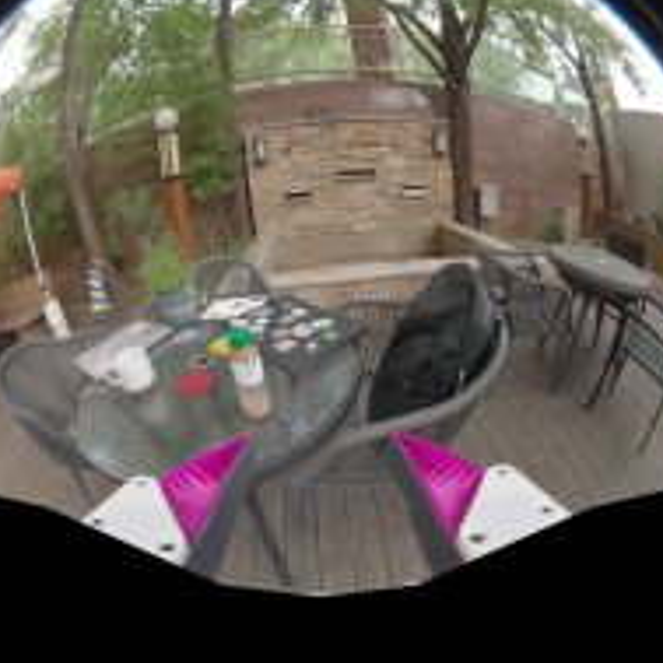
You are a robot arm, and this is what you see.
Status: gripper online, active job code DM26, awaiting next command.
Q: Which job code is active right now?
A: The active job code is DM26.
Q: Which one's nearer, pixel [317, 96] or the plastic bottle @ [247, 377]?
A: plastic bottle @ [247, 377]
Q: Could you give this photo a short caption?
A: A glass patio table with a mug, a bottle and a sticker-covered laptop sits on a wooden deck.
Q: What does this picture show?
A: It shows an outdoor patio with round tables and woven chairs, a black bag on one chair, a stone feature wall and trees behind, and a gripper's pink-lined fingers in the foreground.
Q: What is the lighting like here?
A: Soft, even daylight
